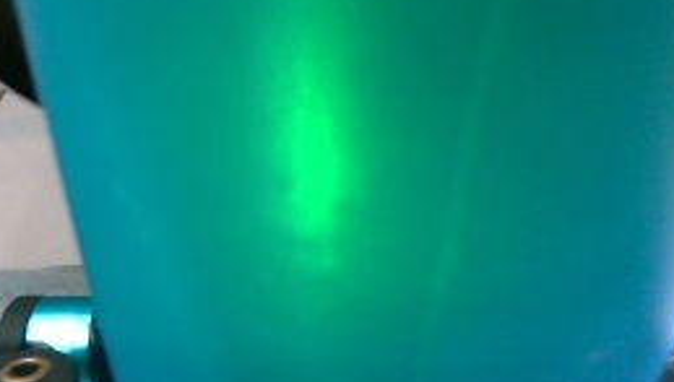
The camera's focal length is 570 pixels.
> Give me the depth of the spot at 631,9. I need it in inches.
1.6 in or so.
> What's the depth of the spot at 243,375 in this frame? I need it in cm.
Depth: 5.6 cm.
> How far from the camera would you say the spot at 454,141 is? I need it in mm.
The camera is 44 mm from the spot at 454,141.
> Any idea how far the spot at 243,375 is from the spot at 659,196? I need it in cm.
Just about 4.0 cm.
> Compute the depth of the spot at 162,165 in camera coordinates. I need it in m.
0.044 m from the camera.
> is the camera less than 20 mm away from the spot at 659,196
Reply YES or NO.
NO
